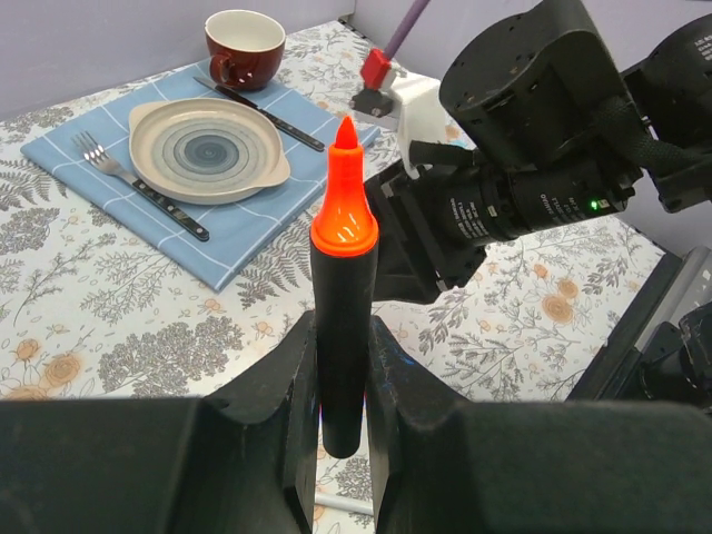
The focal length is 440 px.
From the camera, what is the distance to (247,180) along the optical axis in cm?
53.6

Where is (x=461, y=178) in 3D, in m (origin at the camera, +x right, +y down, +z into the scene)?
(0.073, -0.060, 0.281)

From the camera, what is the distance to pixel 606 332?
52.3cm

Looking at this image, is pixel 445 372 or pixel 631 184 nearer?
pixel 631 184

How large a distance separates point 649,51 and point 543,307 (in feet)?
1.211

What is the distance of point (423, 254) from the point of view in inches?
12.02

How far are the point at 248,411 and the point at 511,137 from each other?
0.187 m

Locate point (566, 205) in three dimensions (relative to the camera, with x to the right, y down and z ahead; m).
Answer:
(0.120, -0.036, 0.237)

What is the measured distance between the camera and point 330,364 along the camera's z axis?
11.7cm

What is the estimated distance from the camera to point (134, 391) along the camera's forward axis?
15.24 inches

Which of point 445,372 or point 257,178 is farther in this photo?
point 257,178

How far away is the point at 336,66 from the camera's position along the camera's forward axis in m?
0.748

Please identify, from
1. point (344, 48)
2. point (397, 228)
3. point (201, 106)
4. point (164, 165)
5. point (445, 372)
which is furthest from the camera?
point (344, 48)

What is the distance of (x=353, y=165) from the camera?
0.315 feet

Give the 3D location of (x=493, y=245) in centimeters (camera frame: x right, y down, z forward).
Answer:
(19.1, -3.4, 57.1)

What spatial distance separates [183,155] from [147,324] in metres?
0.231

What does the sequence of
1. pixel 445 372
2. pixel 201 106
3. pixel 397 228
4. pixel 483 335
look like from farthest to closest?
pixel 201 106 > pixel 483 335 > pixel 445 372 > pixel 397 228

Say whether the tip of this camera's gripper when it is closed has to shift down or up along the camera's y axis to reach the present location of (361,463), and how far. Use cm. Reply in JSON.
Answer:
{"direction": "down", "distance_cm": 15.3}

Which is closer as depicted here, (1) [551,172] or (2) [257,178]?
(1) [551,172]

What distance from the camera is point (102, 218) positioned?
48.5 cm

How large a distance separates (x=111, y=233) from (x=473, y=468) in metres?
0.523

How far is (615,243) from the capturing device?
618 mm

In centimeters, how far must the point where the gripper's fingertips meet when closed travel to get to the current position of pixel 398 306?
34.6

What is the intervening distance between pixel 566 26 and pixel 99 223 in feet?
1.566

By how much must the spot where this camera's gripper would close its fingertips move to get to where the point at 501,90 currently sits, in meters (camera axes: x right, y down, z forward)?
(0.068, -0.096, 0.038)

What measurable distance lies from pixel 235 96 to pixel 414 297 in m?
0.461

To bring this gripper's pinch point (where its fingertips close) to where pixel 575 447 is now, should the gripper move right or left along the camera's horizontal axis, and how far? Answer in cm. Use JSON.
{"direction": "right", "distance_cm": 1.8}
